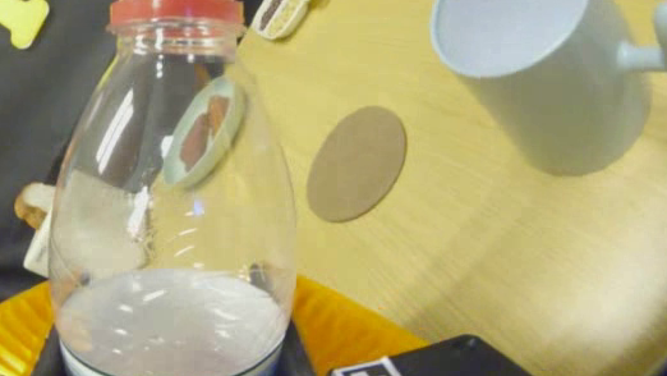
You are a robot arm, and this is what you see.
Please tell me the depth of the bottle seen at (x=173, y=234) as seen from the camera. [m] 0.079 meters.
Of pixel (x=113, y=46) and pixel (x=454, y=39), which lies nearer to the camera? Pixel (x=454, y=39).
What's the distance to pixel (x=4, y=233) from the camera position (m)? 0.669 meters.
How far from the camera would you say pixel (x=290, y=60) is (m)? 0.484 meters.
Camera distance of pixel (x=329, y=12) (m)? 0.464 meters.
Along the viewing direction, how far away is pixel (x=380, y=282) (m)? 0.220 meters.
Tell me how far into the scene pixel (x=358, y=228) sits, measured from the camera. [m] 0.259 meters.
